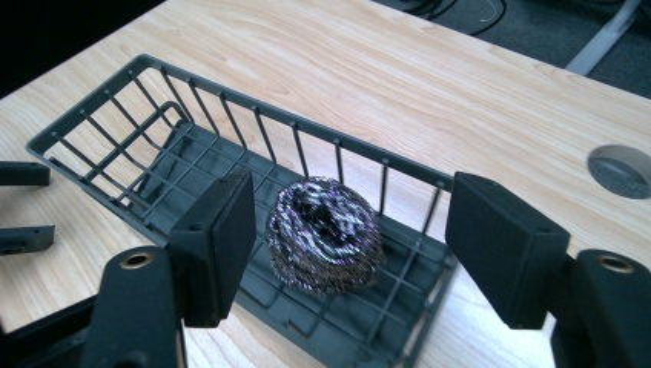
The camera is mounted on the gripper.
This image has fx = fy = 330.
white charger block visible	No
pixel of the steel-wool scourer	326,230
